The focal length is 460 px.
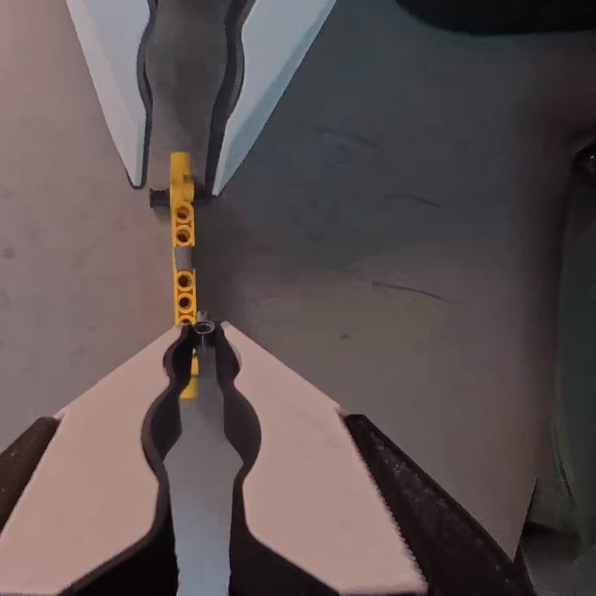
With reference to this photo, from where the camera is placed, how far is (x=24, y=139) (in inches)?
6.74

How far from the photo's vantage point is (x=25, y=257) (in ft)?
0.562

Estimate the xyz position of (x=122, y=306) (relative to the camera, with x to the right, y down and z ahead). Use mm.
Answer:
(-74, 5, 183)

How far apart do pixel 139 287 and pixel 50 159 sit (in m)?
0.058

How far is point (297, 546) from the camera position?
0.066 m

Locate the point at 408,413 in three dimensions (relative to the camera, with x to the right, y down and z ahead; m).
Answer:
(0.050, 0.057, 0.224)

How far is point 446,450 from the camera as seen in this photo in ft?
0.758

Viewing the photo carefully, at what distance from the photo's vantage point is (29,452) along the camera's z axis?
7.5cm

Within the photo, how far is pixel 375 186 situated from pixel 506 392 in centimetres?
11.7

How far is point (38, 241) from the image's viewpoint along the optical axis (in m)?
0.173

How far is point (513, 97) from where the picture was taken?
231 millimetres

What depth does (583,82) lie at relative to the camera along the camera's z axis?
9.48 inches

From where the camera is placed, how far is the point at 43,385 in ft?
0.568

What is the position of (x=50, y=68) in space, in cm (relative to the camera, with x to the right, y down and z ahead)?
(-9.4, -8.4, 17.4)
